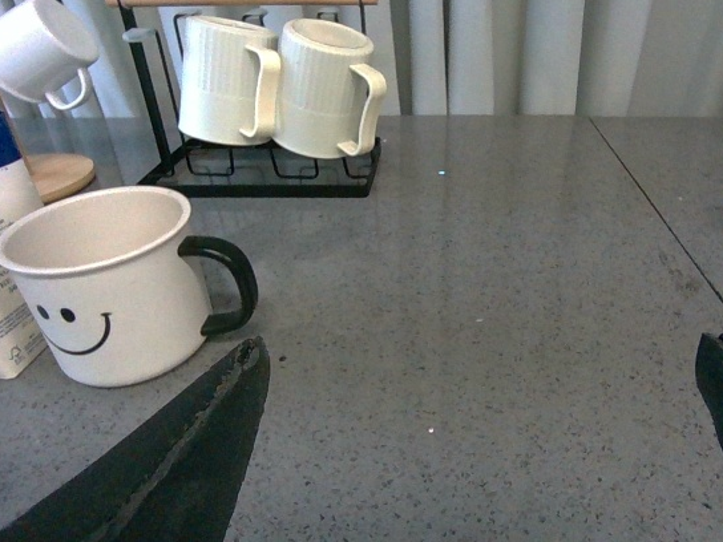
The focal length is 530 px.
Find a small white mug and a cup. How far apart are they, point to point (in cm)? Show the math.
Small white mug: pixel (231, 60), depth ≈ 43.3 cm
Cup: pixel (101, 263), depth ≈ 25.8 cm
Offset across the image ≈ 15.6 cm
Depth offset = 43.3 − 25.8 = 17.5 cm
Total distance = √(offset across the image² + depth offset²) = √(15.6² + 17.5²) = 23.4 cm
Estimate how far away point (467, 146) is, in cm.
62.6
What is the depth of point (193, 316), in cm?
31.0
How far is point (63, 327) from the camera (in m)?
0.271
